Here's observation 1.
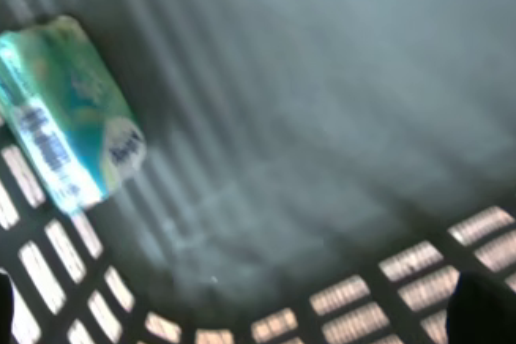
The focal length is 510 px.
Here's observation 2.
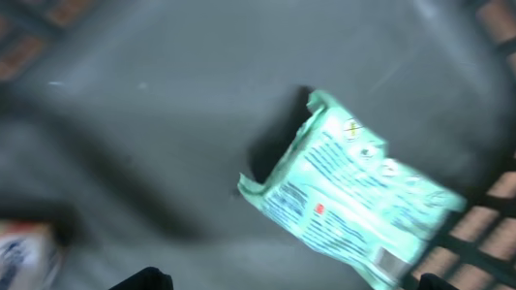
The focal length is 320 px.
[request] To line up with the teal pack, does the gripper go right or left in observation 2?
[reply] Right.
